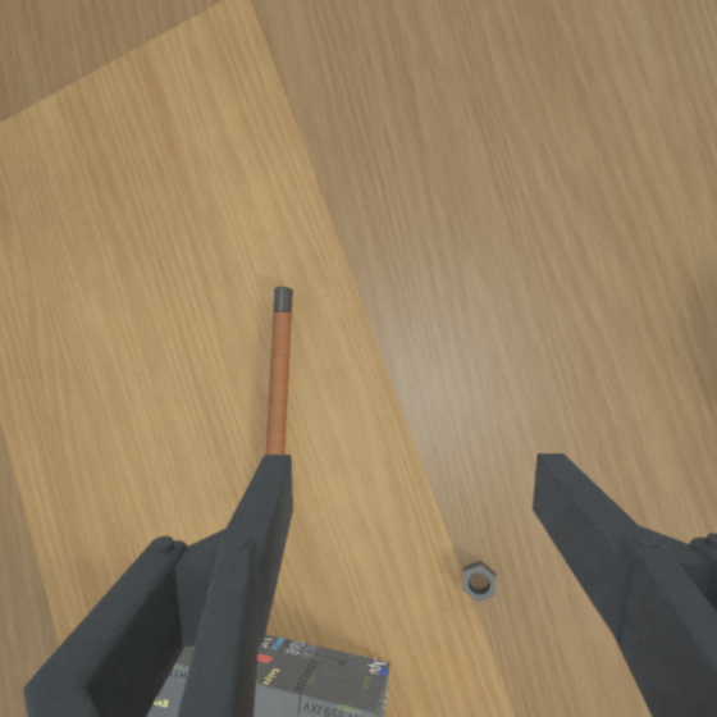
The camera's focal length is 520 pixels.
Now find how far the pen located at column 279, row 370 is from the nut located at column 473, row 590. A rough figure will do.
0.15 metres
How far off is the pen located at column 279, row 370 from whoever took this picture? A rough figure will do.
0.29 metres
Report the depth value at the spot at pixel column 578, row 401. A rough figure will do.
0.27 metres
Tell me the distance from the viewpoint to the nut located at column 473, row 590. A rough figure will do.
0.27 metres
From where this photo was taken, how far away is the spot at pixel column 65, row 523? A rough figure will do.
0.32 metres
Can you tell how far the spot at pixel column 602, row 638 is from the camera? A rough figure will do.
0.26 metres
